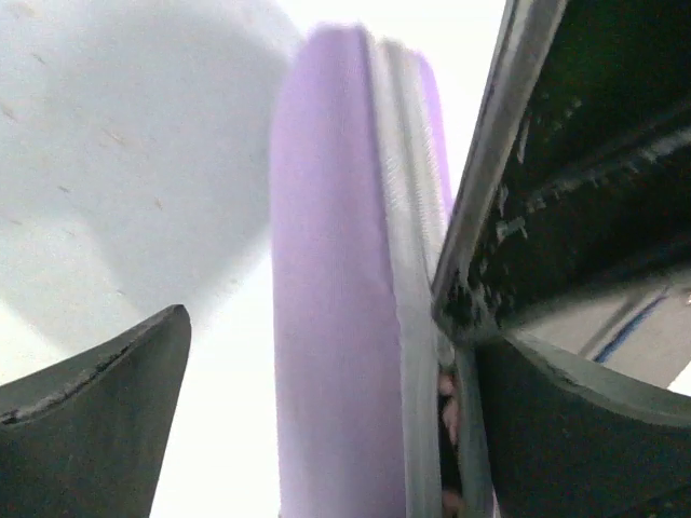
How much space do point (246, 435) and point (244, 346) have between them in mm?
44

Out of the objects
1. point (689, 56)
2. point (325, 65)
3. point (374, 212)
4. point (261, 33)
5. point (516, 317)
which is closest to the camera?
point (689, 56)

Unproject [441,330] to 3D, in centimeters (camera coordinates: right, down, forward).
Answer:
(2.1, 1.6, 10.5)

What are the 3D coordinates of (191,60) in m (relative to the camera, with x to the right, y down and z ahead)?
(-0.065, -0.083, 0.193)

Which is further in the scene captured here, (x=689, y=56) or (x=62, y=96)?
(x=62, y=96)

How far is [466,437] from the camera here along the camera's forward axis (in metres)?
0.109

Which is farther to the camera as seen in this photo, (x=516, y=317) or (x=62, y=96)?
(x=62, y=96)

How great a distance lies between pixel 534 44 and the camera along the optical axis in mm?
71

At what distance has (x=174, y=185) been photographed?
0.196m

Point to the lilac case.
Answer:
[329,216]

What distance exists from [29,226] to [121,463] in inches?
4.94

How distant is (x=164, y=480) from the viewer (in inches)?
8.29

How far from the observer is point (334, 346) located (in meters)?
0.127

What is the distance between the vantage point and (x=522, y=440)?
0.339 ft

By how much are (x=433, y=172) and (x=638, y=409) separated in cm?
8.6

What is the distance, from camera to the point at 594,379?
8.8 centimetres

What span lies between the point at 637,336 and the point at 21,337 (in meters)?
0.331

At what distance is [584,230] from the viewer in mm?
85
